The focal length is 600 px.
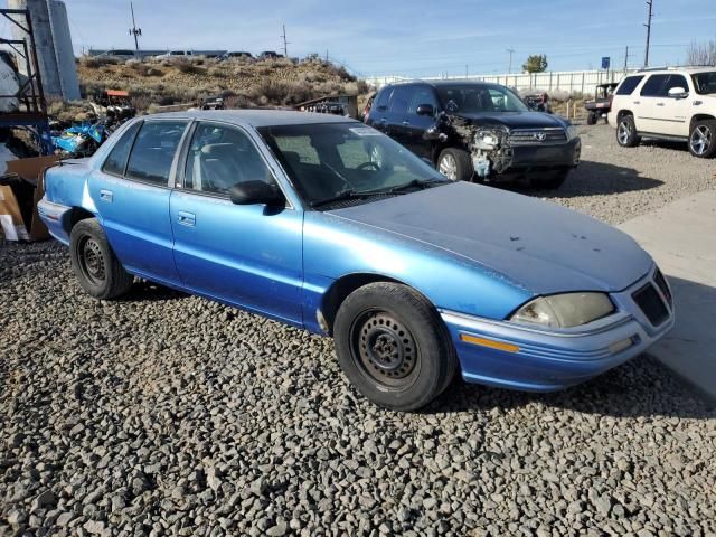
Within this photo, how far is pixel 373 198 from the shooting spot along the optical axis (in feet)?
12.1

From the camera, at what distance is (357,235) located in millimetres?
3195

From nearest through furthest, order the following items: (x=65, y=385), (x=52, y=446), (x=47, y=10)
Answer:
(x=52, y=446)
(x=65, y=385)
(x=47, y=10)

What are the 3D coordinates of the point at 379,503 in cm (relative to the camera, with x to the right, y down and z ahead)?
(9, 101, 255)

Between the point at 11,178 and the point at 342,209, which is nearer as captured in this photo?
the point at 342,209

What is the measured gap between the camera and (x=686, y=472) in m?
2.71

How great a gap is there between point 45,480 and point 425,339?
1.90 meters

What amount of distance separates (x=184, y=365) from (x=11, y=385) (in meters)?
1.03

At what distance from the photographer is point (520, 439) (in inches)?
117

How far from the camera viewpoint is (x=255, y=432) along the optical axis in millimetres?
3084

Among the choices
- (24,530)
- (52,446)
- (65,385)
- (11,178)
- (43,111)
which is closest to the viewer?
(24,530)

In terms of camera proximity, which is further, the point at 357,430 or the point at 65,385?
the point at 65,385

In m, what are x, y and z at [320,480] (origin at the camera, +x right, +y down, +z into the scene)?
(-0.17, 0.96, 2.70)

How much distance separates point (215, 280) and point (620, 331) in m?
2.45

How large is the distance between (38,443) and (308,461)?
141 centimetres

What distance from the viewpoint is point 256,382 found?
3.60 meters

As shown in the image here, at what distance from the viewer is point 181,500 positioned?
258 centimetres

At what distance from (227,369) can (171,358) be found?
454 millimetres

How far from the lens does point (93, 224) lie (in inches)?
189

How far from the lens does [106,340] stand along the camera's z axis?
4.27m

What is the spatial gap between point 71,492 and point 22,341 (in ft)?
6.72

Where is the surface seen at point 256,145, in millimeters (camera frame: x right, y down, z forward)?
(-644, -779, 3785)
